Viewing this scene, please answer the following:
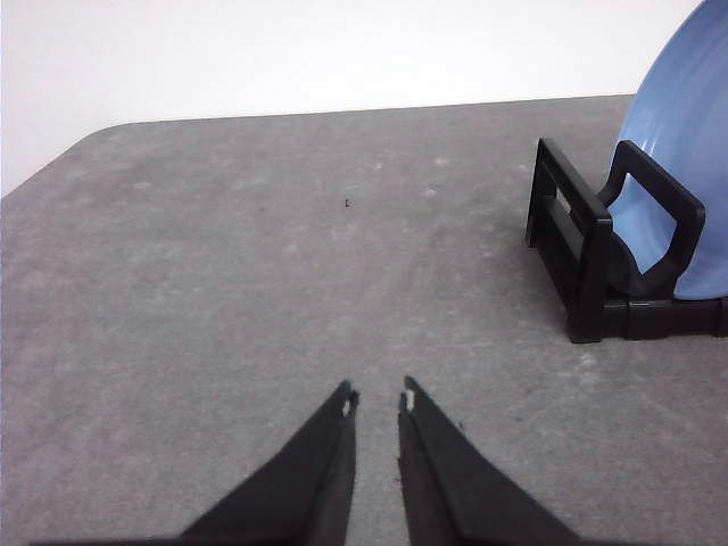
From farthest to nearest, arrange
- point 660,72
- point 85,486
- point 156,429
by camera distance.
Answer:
1. point 660,72
2. point 156,429
3. point 85,486

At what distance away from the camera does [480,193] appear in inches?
18.50

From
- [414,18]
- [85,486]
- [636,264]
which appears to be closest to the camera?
[85,486]

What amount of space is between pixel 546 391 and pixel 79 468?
23.5cm

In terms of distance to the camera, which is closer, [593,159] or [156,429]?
[156,429]

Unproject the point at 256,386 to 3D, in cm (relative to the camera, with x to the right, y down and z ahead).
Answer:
(-6.8, 6.4, 28.8)

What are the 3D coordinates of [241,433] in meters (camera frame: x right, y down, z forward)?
(-0.069, 0.081, 0.260)

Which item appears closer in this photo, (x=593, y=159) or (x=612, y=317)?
(x=612, y=317)

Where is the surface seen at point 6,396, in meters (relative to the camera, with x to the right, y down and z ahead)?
(-0.211, 0.071, 0.293)

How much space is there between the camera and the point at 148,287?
14.83 inches

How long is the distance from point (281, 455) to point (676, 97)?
0.383 m

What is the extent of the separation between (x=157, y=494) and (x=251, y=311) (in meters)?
0.134

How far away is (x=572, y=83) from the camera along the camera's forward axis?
68.8 centimetres

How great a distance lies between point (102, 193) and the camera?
52.4cm

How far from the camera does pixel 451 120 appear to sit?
0.649m

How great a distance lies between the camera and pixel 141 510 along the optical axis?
0.229 m

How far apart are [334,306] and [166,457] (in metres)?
0.136

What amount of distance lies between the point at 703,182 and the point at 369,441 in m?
0.267

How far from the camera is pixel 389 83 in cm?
68.8

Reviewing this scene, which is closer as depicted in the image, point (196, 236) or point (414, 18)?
point (196, 236)

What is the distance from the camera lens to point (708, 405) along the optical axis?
0.258 metres

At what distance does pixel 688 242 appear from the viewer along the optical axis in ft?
0.896

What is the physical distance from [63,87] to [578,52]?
67.8 cm
